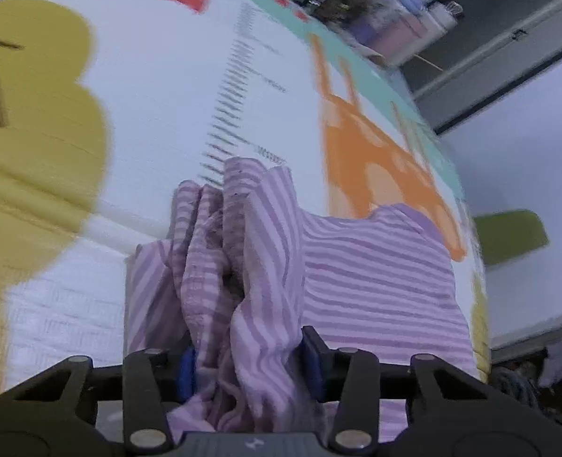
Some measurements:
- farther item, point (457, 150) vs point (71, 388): point (457, 150)
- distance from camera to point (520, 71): 144.3 cm
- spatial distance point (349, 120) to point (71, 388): 43.8 cm
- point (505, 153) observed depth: 163.9 cm
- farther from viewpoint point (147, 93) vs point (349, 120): point (349, 120)
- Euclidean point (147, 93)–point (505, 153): 197.9 cm
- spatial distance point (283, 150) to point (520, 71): 191.0 cm
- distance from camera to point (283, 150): 31.1 cm
